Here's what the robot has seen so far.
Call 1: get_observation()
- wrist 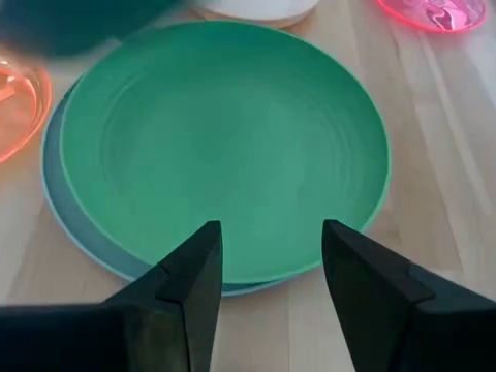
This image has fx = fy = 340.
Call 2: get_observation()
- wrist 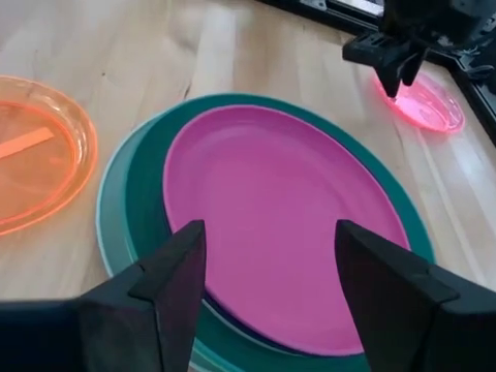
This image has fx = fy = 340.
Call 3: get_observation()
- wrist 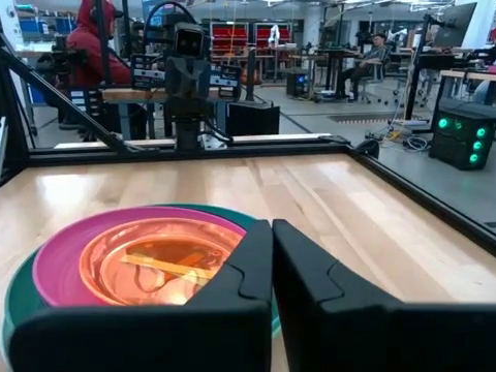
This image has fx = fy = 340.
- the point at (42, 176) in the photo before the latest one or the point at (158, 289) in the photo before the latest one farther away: point at (42, 176) in the photo before the latest one
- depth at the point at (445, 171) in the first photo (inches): 12.3
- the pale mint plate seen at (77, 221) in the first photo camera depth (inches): 8.8
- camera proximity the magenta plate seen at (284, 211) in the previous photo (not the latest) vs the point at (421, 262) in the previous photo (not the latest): point at (421, 262) in the previous photo (not the latest)
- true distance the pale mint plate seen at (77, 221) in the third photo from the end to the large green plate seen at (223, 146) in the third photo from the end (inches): 5.0
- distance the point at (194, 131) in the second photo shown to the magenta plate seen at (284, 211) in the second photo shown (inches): 3.3
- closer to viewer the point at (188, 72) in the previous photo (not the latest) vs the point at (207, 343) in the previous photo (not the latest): point at (207, 343) in the previous photo (not the latest)
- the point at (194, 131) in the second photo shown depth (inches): 9.2
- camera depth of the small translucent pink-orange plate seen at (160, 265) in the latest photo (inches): 11.7
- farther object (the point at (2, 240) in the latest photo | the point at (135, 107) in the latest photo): point at (135, 107) in the latest photo
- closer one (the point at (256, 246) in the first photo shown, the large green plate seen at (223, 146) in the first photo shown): point at (256, 246) in the first photo shown
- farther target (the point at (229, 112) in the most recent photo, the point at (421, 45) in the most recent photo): point at (421, 45) in the most recent photo
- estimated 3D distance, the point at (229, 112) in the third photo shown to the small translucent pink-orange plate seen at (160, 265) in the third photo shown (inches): 86.7
